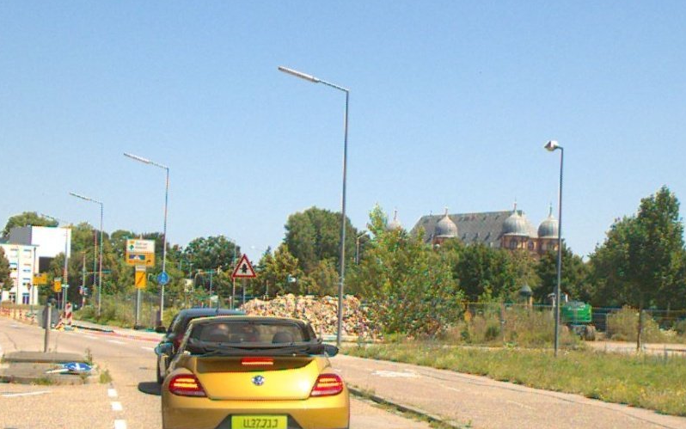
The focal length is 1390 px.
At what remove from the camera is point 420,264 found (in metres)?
69.2

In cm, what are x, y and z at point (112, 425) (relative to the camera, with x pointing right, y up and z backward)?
(-297, -258, -1772)

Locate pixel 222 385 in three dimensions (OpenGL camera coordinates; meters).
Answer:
(-1.07, -1.44, -12.23)

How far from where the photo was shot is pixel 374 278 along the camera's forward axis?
69.2 meters

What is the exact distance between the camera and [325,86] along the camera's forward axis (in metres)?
46.4

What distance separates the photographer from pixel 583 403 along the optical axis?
23.1 m

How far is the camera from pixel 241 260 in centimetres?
4389

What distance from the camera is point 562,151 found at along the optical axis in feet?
161

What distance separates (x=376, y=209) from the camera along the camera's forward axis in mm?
69423

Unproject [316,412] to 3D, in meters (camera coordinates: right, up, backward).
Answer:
(-0.23, -1.66, -12.17)

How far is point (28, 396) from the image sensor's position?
22.5 metres

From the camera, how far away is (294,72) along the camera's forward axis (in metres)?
46.1
